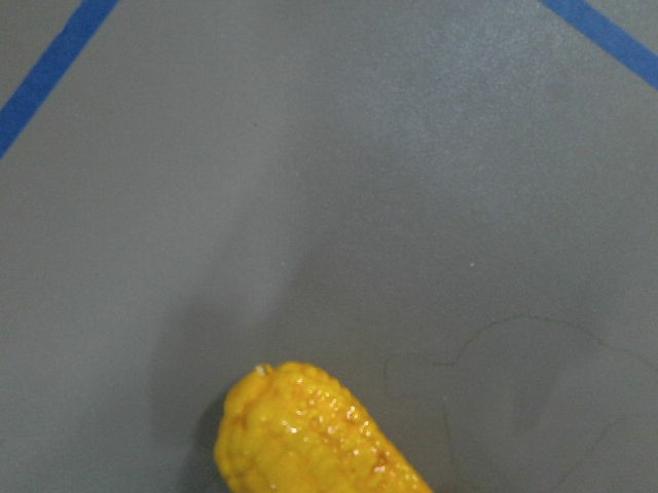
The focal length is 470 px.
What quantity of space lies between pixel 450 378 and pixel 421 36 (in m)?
0.124

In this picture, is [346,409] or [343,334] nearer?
[346,409]

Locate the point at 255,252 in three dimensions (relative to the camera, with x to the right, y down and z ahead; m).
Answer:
(-0.026, 0.003, 0.168)

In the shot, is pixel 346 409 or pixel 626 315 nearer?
pixel 346 409

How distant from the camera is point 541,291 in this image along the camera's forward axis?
173mm

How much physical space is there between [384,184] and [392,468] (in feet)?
0.303

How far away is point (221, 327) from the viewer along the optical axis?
16.8cm

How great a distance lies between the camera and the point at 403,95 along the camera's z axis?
0.556ft

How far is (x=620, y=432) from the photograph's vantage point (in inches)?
6.91

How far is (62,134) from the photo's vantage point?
16.4 cm

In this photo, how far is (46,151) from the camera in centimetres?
16.4

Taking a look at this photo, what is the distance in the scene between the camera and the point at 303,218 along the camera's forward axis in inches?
6.63

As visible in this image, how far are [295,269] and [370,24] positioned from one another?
9.1 centimetres

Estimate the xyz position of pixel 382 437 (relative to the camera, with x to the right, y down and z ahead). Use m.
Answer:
(0.016, 0.058, 0.143)

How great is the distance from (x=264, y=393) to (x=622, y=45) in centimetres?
17.5

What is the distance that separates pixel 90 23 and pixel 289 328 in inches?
5.00

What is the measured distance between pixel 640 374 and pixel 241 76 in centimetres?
18.2

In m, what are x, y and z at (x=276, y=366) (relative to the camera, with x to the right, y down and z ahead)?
(-0.019, 0.043, 0.168)

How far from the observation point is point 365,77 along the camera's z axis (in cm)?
16.9

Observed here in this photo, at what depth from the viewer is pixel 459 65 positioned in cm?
17.0

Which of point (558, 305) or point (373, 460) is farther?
point (558, 305)
